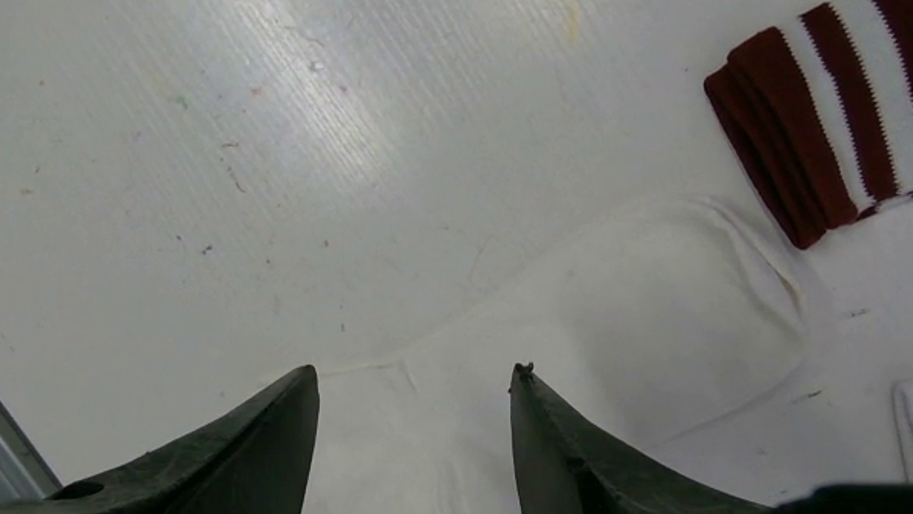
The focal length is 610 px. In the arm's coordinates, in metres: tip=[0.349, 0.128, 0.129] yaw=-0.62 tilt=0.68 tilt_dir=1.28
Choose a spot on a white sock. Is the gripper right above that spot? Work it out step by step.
White sock: at (661, 319)
Spot straight below the gripper: (493, 287)
Offset right in the picture ≈ 0.069 m
Offset up in the picture ≈ -0.009 m
Picture right, in the arm's axes = (cos(yaw), sin(yaw)) = (cos(-0.62), sin(-0.62)) = (0.814, -0.581)
Picture up, in the arm's axes = (-sin(yaw), cos(yaw)) = (0.581, 0.814)
Move = offset right × picture right + offset up × picture up = 0.069 × (0.814, -0.581) + (-0.009) × (0.581, 0.814) = (0.051, -0.047) m
Goal = tip + move = (0.349, 0.128) + (0.051, -0.047) = (0.400, 0.081) m
Length of the move = √(0.051² + (-0.047)²) = 0.069 m
Lined up (within 0.02 m)? 0.069 ≥ 0.02, so no
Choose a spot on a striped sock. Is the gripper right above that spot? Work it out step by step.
Striped sock: at (812, 99)
Spot straight below the gripper: (493, 287)
Offset right in the picture ≈ 0.110 m
Offset up in the picture ≈ 0.073 m
Picture right, in the arm's axes = (cos(yaw), sin(yaw)) = (cos(-0.62), sin(-0.62)) = (0.814, -0.581)
Picture up, in the arm's axes = (-sin(yaw), cos(yaw)) = (0.581, 0.814)
Move = offset right × picture right + offset up × picture up = 0.110 × (0.814, -0.581) + 0.073 × (0.581, 0.814) = (0.132, -0.004) m
Goal = tip + move = (0.349, 0.128) + (0.132, -0.004) = (0.481, 0.124) m
Length of the move = √(0.132² + (-0.004)²) = 0.132 m
Lined up (within 0.02 m)? 0.132 ≥ 0.02, so no
